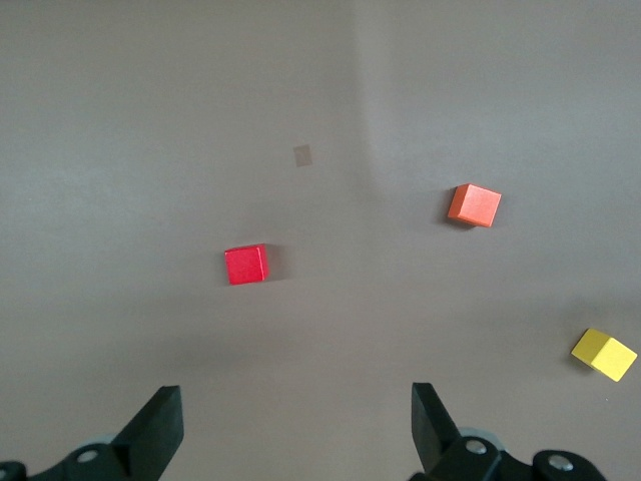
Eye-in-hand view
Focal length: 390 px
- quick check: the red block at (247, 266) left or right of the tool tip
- Left, judging by the image.
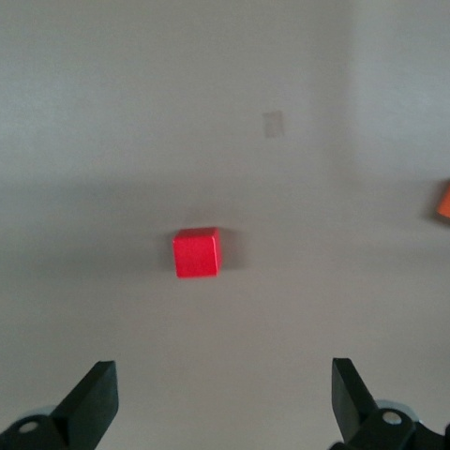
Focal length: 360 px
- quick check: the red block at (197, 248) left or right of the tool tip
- Left, judging by the image.
